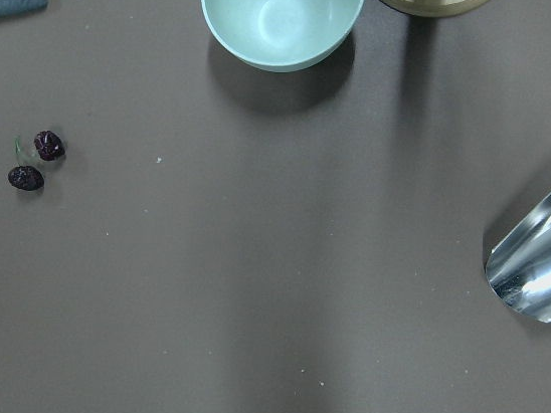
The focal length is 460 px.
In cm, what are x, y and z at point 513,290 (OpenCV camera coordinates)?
(18.9, 6.7, 37.1)

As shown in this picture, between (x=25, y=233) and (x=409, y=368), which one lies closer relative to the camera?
(x=409, y=368)

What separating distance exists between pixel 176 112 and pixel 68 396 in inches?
10.97

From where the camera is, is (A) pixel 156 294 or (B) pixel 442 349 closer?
(B) pixel 442 349

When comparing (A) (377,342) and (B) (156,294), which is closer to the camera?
(A) (377,342)

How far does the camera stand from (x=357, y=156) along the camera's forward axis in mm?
409

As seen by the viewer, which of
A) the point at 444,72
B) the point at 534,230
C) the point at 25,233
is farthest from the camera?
the point at 25,233

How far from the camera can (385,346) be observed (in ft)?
1.273

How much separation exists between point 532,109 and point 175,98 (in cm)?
31.4

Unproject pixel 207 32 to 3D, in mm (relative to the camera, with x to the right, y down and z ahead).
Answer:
(-64, -165, 440)

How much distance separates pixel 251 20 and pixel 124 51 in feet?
0.425

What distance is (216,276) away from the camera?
41.3cm

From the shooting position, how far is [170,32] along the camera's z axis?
17.53 inches

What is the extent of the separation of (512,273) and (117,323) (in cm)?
34.0

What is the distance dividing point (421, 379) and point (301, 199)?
180 mm

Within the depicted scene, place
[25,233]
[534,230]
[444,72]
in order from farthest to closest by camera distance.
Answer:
[25,233], [444,72], [534,230]

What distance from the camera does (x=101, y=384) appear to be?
1.366ft

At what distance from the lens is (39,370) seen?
1.397 feet

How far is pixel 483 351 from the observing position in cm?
37.8

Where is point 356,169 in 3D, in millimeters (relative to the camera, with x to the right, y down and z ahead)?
(71, -33, 407)

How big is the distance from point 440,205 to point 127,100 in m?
0.303

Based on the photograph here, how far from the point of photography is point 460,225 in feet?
1.283

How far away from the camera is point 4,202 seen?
0.449 meters
